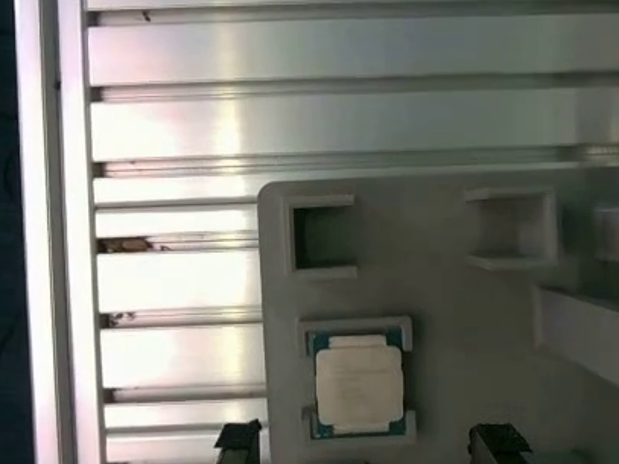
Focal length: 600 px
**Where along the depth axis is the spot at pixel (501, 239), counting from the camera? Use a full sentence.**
The spot at pixel (501, 239) lies at roughly 12.2 inches from the camera.

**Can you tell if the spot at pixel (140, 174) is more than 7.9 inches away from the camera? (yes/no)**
yes

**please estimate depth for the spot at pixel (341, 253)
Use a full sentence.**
Relative to the camera, the spot at pixel (341, 253) sits at a depth of 12.3 inches.

